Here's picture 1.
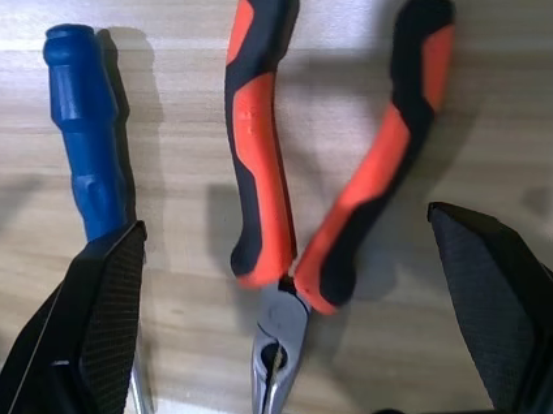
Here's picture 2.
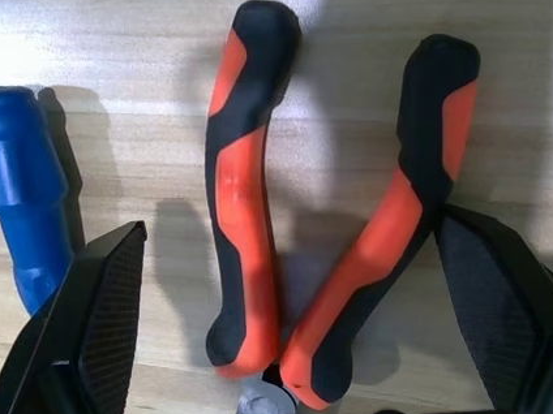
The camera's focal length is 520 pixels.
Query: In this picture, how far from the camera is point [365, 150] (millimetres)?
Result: 128 millimeters
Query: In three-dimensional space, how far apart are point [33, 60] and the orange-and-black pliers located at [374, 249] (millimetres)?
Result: 104 millimeters
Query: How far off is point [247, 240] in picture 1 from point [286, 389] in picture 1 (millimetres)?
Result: 63 millimeters
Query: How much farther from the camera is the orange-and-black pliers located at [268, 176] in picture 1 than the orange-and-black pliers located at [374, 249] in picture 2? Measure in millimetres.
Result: 33 millimeters
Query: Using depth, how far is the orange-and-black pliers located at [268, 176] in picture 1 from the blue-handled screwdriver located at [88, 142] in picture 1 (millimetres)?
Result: 61 millimeters
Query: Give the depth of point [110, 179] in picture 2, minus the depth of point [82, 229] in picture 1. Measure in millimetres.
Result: -56 millimeters
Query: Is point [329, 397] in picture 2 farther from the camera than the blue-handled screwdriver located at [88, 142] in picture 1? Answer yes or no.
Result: no
